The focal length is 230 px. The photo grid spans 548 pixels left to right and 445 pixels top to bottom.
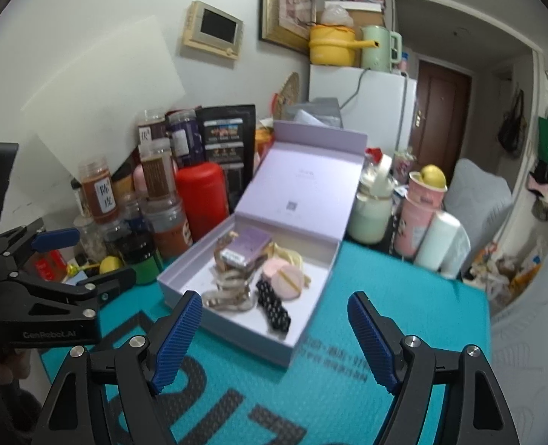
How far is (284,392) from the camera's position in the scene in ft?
0.75

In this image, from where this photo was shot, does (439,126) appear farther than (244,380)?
Yes

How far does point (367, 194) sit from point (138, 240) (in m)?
0.44

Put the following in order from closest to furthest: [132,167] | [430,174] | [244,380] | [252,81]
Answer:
[244,380]
[430,174]
[132,167]
[252,81]

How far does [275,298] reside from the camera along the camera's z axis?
0.33 meters

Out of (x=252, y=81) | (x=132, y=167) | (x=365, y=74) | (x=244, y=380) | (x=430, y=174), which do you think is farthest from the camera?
(x=365, y=74)

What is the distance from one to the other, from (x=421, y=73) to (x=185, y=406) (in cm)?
416.1

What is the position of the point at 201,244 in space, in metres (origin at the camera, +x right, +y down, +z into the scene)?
(-0.128, 0.039, 0.395)

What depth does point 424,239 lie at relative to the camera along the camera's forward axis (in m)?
0.41

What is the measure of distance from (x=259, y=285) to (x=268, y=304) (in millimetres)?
36

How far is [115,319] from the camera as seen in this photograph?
0.961 ft

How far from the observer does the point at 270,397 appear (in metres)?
0.22

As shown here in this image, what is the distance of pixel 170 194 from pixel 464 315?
58.2 cm

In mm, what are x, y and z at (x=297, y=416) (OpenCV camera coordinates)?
(27, 225, 198)

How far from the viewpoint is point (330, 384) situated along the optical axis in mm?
234

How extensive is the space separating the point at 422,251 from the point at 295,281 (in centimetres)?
29.0

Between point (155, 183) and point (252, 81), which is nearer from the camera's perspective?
point (155, 183)

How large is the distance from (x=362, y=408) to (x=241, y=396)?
15.0 centimetres

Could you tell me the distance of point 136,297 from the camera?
0.34 m

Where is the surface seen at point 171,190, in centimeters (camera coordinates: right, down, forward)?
(-18.3, -5.8, 38.7)

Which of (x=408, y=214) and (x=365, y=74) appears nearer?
(x=408, y=214)

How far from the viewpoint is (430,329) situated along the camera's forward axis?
0.933 feet

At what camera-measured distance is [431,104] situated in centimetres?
263.4
